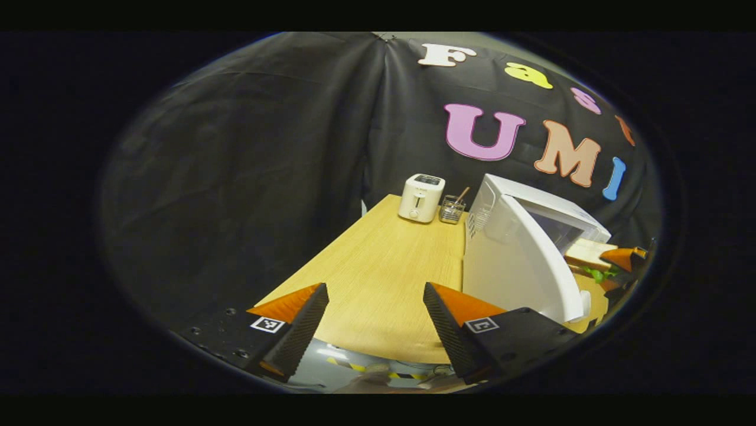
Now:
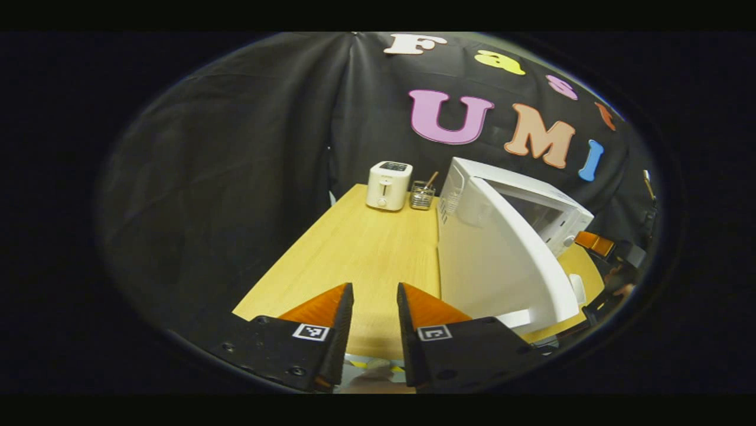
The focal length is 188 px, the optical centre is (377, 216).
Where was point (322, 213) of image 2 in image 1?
[354, 220]
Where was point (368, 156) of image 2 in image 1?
[402, 168]
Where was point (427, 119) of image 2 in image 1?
[462, 134]
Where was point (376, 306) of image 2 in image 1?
[398, 310]
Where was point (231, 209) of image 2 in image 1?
[266, 208]
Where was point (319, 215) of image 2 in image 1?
[351, 222]
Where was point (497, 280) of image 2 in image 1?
[516, 293]
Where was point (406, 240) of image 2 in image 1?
[433, 252]
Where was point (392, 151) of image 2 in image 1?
[426, 165]
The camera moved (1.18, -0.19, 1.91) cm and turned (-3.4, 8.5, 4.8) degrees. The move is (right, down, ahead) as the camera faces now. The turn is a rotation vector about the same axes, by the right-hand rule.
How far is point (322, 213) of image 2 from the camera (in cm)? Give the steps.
In image 1: (354, 220)
Lens distortion: small
Corrected for the turn = (354, 220) rotated by (3.4, -8.5, -4.8) degrees = (325, 212)
Disparity in x = 325 - 322 = 3 px, too small to triangulate
Depth by eye ~ 92.3 cm
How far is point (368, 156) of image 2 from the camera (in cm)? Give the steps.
In image 1: (402, 168)
Lens distortion: too large to triangulate
Depth by eye ~ 78.2 cm
